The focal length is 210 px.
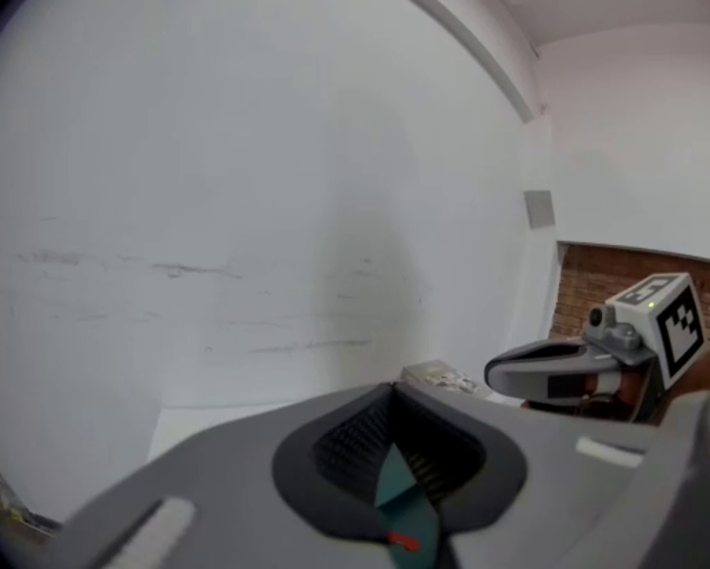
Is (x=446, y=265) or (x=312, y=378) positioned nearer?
(x=312, y=378)

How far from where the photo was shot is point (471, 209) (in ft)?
2.105

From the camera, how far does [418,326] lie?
0.602 meters

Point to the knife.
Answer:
(404,540)

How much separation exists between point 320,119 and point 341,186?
152 millimetres

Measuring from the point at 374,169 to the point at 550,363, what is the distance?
48.7cm

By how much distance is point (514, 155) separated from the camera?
75.8 centimetres

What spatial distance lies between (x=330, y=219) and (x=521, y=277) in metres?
1.097

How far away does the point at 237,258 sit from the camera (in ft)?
1.184

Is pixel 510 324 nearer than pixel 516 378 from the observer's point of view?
No

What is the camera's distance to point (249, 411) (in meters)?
0.393

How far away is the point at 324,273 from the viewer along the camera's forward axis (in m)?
0.444

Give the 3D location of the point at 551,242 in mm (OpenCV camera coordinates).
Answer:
(1041, -229, 817)

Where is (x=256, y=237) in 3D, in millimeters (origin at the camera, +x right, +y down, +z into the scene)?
(-183, -86, 371)

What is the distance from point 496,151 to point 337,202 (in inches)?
31.02

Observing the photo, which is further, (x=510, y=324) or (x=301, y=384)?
(x=510, y=324)

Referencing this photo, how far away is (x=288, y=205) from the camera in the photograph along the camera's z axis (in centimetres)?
38.6

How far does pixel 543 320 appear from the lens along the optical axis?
33.80 inches
